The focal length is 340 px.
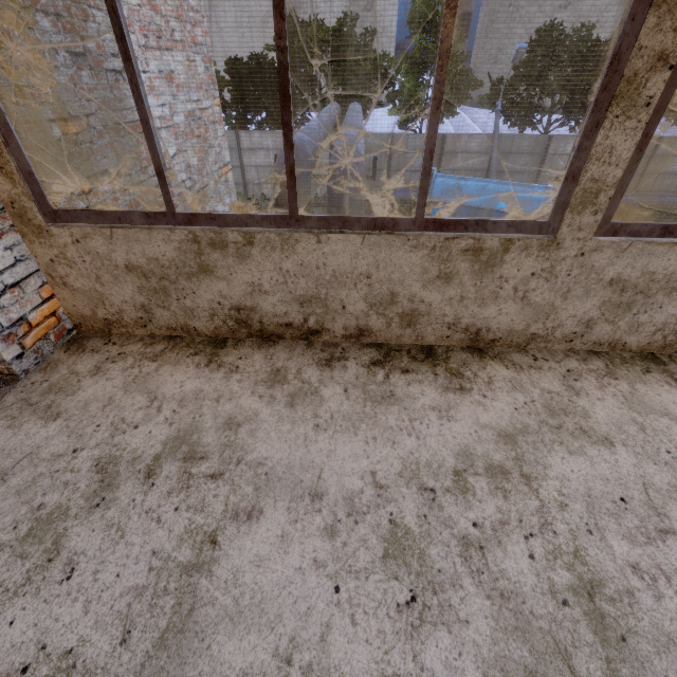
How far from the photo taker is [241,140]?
63.6 feet

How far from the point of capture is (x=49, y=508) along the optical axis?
1.51 m

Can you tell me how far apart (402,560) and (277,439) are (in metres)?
0.81

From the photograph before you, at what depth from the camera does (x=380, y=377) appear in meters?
2.18

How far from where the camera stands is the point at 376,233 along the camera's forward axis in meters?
1.99

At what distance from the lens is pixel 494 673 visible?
1102mm

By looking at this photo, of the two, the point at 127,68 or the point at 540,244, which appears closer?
the point at 127,68

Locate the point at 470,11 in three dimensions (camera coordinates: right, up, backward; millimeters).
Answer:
(22687, 56399, -58312)

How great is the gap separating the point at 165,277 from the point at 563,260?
2478mm

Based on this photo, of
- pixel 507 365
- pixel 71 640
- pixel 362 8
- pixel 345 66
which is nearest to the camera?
pixel 71 640

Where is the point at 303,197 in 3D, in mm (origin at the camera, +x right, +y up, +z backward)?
(-536, 2136, -5121)

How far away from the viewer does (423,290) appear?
7.15ft

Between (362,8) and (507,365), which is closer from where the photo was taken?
(507,365)

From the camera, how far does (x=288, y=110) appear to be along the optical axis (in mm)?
1632

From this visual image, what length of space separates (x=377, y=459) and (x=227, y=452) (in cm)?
76

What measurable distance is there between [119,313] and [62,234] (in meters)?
0.59

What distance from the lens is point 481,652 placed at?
3.75ft

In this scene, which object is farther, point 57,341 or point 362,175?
point 362,175

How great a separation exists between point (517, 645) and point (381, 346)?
5.39 ft

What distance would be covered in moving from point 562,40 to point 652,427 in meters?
28.6

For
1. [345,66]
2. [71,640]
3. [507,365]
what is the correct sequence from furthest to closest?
1. [345,66]
2. [507,365]
3. [71,640]

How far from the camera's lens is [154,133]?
173 cm

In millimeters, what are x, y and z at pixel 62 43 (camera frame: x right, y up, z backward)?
(-1902, 2033, -2336)
